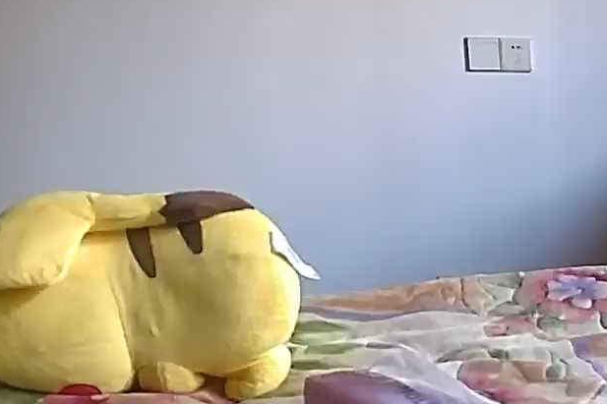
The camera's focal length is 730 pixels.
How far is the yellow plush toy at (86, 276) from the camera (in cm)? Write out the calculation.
True size ≈ 20.7 cm
Endpoints: (85, 193), (89, 385)
Size in pixels = √((89 − 85)² + (385 − 193)²) = 192 px
Distance = focal length × true size ÷ size in pixels = 730 × 20.7 ÷ 192 = 78.7 cm
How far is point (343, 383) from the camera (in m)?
0.555
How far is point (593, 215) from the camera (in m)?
1.599
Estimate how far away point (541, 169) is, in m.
1.597
